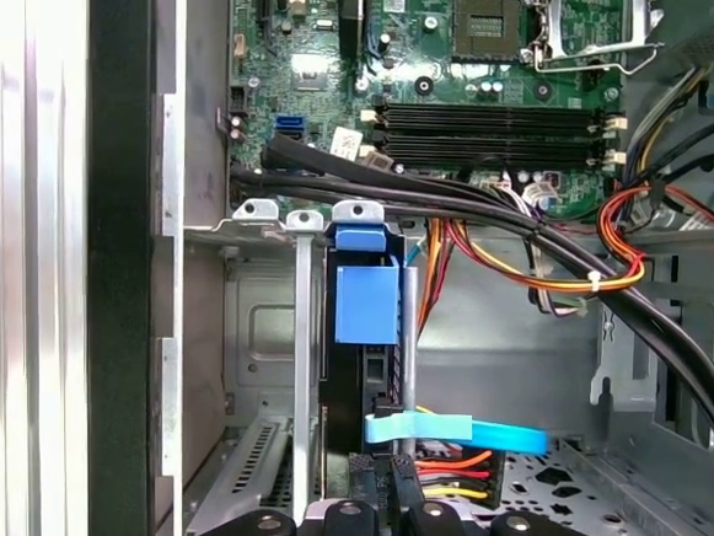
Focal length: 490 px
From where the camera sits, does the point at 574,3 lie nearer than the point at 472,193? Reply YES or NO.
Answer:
NO
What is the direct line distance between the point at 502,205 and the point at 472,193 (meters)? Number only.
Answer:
0.017
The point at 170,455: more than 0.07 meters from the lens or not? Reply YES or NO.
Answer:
YES
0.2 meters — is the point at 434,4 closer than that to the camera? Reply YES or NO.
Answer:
NO
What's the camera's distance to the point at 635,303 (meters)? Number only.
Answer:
0.220
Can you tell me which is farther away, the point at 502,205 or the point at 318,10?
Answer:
point at 318,10
